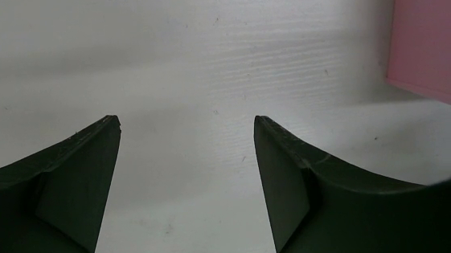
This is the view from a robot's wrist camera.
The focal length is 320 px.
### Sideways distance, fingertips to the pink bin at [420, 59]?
Roughly 0.156 m to the right.

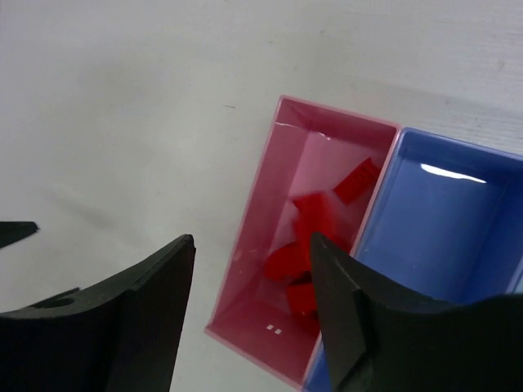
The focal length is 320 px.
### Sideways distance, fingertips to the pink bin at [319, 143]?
Roughly 0.050 m to the right.

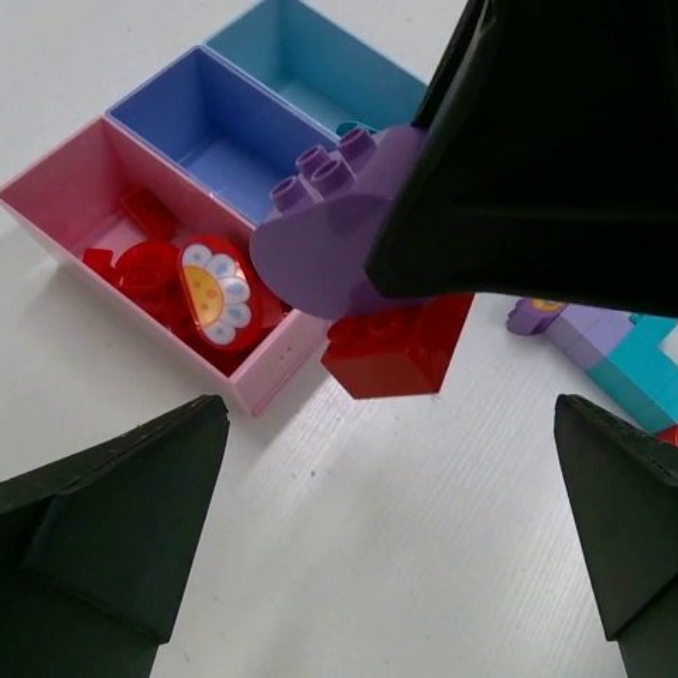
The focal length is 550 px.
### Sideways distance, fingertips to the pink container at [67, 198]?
Roughly 0.191 m to the left.

